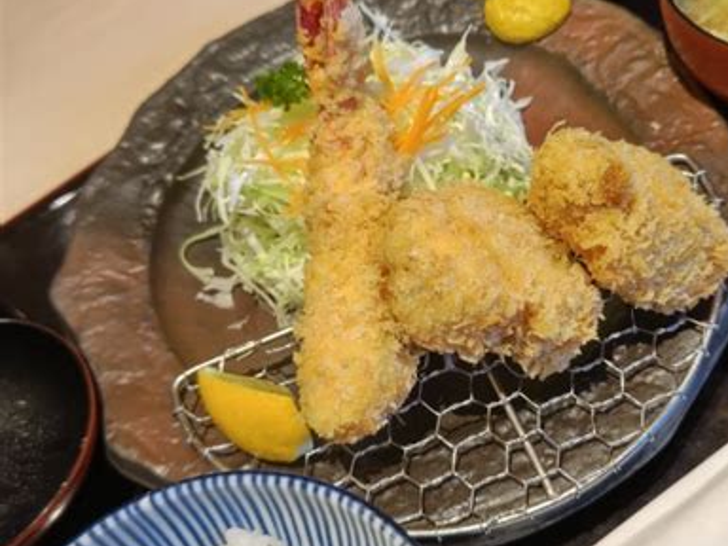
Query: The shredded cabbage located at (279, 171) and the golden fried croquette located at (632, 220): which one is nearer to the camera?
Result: The golden fried croquette is the nearer one.
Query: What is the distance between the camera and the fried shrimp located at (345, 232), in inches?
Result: About 17.9 in.
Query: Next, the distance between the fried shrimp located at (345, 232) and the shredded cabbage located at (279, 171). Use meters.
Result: The distance is about 0.059 m.
